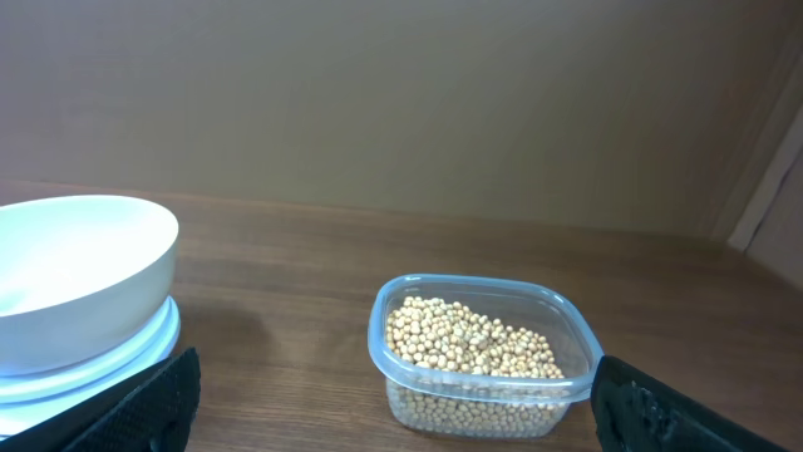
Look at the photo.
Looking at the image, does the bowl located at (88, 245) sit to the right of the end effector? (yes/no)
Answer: no
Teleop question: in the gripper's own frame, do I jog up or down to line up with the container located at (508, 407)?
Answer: down
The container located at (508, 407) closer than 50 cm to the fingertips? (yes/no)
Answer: yes
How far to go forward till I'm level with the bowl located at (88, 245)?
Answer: 24.0 cm
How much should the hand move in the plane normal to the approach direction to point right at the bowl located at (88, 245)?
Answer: left: 27.3 cm; down: 9.2 cm
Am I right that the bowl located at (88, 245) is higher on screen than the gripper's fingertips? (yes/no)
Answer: yes
